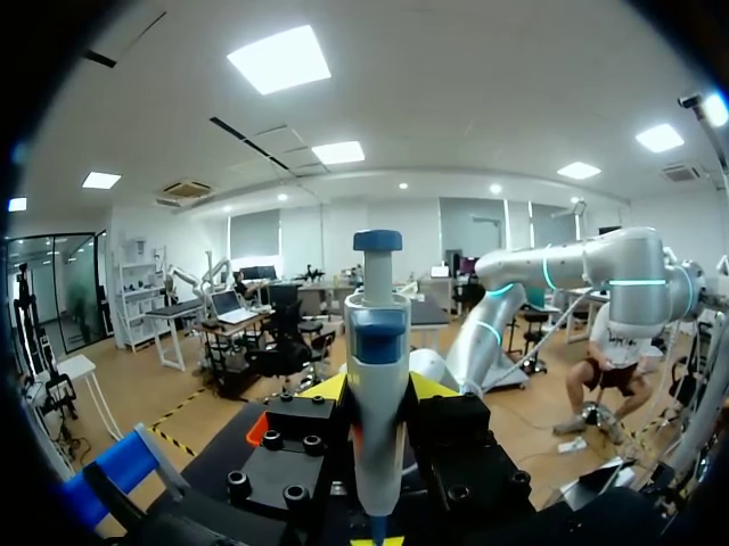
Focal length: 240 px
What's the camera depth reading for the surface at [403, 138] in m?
approx. 2.46 m
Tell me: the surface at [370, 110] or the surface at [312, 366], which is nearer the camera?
the surface at [370, 110]
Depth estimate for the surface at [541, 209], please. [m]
approx. 4.79 m
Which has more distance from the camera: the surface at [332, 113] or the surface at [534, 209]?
the surface at [534, 209]
